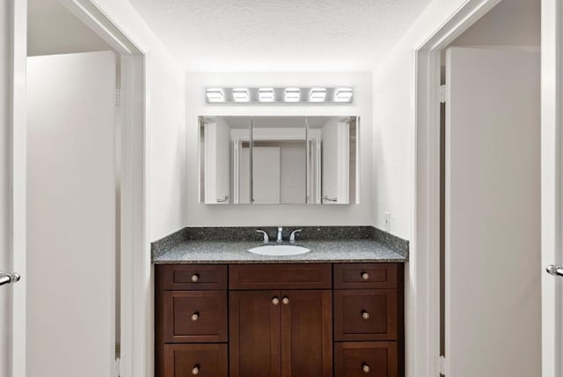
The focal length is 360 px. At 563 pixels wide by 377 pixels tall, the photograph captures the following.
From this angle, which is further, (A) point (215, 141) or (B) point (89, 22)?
(A) point (215, 141)

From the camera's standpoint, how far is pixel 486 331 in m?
1.76

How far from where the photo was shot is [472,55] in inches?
69.3

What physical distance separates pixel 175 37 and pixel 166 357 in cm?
188

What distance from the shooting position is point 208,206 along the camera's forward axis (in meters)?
2.77

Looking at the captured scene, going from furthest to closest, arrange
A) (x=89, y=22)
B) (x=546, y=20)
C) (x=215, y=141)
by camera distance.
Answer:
(x=215, y=141) > (x=89, y=22) > (x=546, y=20)

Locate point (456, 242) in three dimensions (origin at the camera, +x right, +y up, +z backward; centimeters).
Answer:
(87, -27, -175)

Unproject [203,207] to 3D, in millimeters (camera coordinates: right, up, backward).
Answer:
(-605, -147, -2762)

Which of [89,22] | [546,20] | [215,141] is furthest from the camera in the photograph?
[215,141]

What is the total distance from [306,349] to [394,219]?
955 mm

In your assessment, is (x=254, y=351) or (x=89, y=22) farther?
(x=254, y=351)

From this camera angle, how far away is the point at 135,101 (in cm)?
191

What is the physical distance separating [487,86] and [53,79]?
7.14 feet

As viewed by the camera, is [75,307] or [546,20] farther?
[75,307]

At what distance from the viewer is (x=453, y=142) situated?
1758mm

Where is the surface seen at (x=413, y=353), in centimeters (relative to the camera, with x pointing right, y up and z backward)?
(72, -89, -192)

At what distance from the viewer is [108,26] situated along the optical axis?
1.60m

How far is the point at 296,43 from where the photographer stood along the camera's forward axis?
2.23 meters

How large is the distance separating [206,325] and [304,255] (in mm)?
701

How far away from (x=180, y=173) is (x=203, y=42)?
3.09 feet

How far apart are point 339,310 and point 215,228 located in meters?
1.15

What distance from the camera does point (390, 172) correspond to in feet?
7.80

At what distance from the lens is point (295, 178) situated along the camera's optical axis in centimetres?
274
